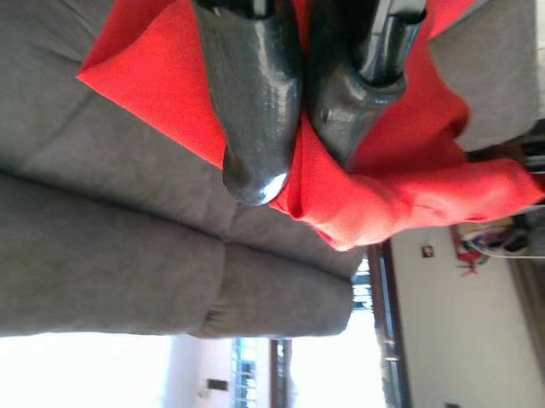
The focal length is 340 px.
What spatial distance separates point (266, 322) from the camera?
0.88 m

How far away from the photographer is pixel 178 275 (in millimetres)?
651

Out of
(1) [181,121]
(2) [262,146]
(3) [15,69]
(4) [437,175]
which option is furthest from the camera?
(3) [15,69]

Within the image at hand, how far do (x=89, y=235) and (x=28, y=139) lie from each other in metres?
0.15

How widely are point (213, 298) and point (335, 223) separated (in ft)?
2.43

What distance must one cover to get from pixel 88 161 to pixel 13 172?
9.3cm

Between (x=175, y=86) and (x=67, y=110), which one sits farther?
(x=67, y=110)

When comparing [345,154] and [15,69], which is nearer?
[345,154]

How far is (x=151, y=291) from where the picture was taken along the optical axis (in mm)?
602

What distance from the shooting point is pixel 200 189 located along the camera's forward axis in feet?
2.28

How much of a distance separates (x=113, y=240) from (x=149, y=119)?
496 millimetres

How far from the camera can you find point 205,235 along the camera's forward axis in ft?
2.46

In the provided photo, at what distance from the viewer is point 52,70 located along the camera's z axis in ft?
1.43

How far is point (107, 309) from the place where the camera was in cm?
54.9

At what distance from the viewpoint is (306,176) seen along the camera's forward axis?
0.07m

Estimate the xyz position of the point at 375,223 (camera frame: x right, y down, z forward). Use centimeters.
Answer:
(2.8, 0.6, 9.3)

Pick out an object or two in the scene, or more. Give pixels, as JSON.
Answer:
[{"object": "red cloth", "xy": [375, 169]}]

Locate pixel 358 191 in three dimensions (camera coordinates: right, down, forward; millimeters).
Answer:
(20, -3, 79)
